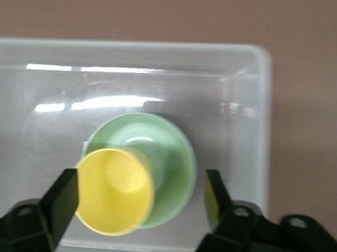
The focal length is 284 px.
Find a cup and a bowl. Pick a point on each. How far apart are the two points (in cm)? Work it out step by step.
Cup: pixel (114, 199), depth ~ 31.3 cm
Bowl: pixel (173, 158), depth ~ 34.0 cm
Difference across the image ~ 7.6 cm
Depth difference = 34.0 - 31.3 = 2.7 cm
Distance = sqrt(difference across the image**2 + depth difference**2) = sqrt(7.6**2 + 2.7**2) = 8.1 cm
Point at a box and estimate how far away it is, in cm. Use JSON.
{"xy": [98, 44], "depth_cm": 26.2}
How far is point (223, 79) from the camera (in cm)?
34.8
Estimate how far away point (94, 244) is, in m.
0.344
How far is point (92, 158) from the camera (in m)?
0.278
